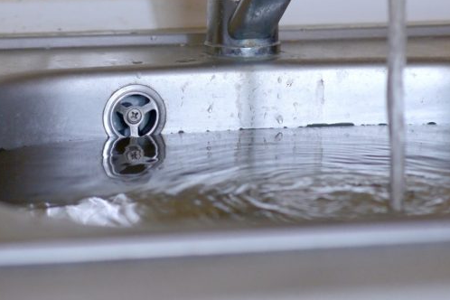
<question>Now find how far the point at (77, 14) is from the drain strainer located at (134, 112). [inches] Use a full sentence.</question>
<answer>Measured point to point, the drain strainer located at (134, 112) and the point at (77, 14) are 6.5 inches apart.</answer>
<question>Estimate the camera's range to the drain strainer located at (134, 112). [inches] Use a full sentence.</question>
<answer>The camera sees the drain strainer located at (134, 112) at a depth of 42.7 inches.</answer>
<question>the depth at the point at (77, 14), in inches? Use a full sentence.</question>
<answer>The photo places the point at (77, 14) at a depth of 48.2 inches.</answer>
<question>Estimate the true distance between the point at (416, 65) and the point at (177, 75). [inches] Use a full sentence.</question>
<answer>Measured in 3D, the distance from the point at (416, 65) to the point at (177, 75) is 6.9 inches.</answer>
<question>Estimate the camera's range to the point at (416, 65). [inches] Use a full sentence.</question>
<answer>The camera is separated from the point at (416, 65) by 44.1 inches.</answer>
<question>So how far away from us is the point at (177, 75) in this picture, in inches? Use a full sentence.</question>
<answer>Looking through the camera, the point at (177, 75) is about 43.1 inches away.</answer>
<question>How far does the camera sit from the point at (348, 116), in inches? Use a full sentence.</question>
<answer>In this image, the depth of the point at (348, 116) is roughly 44.0 inches.</answer>
